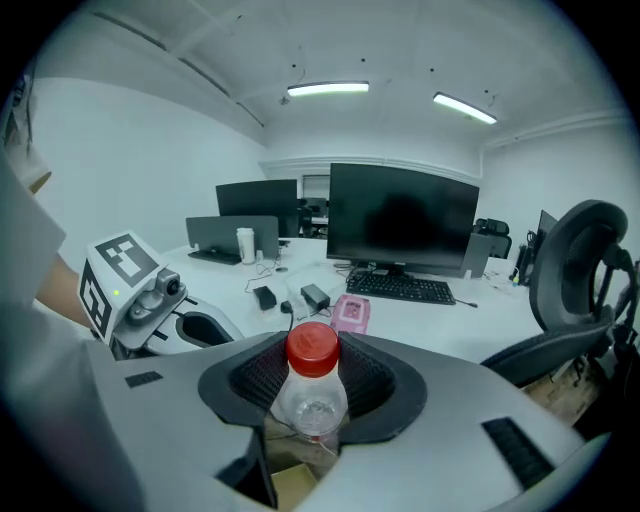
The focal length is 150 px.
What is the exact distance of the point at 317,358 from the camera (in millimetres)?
89

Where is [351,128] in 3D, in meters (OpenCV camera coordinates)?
(0.671, -2.583, 2.514)

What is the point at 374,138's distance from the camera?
2.485 metres

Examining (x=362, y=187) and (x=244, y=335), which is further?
(x=362, y=187)

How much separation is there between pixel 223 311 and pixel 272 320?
179 mm

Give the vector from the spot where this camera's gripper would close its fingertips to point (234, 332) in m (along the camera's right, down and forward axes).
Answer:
(-0.091, 0.037, 0.048)

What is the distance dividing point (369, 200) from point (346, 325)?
0.422m

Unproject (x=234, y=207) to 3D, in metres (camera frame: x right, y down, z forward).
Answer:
(-0.582, -0.337, 0.954)

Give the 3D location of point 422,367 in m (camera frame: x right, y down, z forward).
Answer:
(0.047, 0.050, 0.051)

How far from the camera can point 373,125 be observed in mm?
2375

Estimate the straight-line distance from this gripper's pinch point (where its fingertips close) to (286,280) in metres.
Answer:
0.564

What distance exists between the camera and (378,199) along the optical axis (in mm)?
509

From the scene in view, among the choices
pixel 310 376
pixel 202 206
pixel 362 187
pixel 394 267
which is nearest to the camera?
pixel 310 376

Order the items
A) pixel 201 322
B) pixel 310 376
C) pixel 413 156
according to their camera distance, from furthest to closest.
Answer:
pixel 413 156, pixel 201 322, pixel 310 376

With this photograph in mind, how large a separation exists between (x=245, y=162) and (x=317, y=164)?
152.1 cm

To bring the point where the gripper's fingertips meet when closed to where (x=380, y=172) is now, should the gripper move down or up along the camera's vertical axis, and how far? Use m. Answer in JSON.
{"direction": "up", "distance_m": 0.347}

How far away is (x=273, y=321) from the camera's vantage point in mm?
390

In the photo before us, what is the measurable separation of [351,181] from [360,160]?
286.8 centimetres

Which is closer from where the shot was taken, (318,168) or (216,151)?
(216,151)

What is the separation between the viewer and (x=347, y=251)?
0.598 meters

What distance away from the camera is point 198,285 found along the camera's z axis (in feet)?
1.814

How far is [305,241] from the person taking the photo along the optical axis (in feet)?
4.276

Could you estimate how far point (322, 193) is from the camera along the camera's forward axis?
3578 mm

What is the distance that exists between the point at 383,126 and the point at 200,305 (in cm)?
369.4

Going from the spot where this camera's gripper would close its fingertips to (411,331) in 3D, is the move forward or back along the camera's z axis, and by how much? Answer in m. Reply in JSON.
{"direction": "forward", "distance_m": 0.264}

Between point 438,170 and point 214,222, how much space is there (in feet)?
12.194

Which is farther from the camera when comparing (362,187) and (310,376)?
(362,187)
